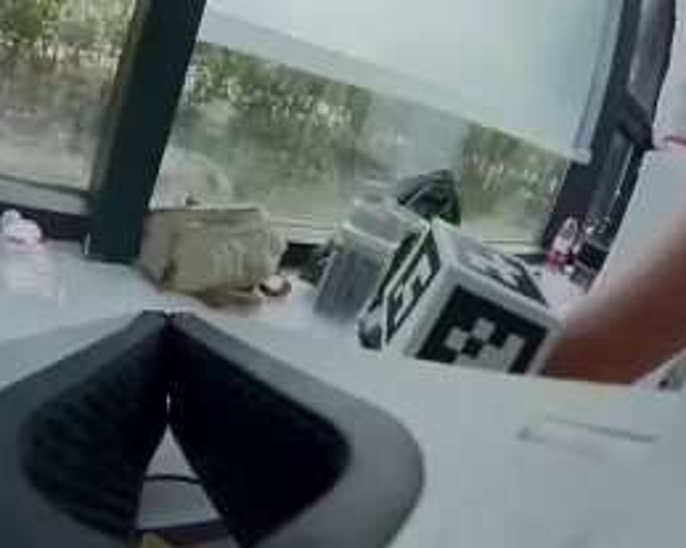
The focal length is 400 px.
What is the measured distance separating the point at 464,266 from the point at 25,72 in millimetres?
599

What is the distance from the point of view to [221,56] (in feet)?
1.856

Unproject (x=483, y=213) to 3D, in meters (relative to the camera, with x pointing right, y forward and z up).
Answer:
(0.440, 1.336, 0.169)

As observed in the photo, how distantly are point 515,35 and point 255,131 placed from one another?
2.735ft

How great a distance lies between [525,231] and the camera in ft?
5.359

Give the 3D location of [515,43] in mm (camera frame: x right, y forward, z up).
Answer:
(525, 1052, 578)

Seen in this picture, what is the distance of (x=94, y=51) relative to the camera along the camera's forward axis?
1.449ft

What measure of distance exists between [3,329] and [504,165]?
1.333 m

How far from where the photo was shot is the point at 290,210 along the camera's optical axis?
0.835 metres

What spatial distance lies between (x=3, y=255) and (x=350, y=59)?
0.692 m

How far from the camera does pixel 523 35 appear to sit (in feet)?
3.487

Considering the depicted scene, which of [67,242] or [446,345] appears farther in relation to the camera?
[67,242]

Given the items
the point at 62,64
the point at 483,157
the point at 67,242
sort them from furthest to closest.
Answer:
the point at 483,157 → the point at 67,242 → the point at 62,64

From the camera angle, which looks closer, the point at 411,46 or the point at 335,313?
the point at 335,313

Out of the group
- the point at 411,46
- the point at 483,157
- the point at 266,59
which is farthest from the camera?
the point at 483,157

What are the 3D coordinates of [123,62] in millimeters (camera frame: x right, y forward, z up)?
(-275, 416, 270)

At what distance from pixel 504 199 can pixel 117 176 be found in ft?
4.084

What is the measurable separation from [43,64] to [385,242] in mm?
548

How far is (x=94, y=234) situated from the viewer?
0.492 metres

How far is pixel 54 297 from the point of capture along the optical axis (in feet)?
1.366

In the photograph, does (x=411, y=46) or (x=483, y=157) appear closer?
(x=411, y=46)

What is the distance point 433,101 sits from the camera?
0.936 meters

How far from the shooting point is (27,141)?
455 mm
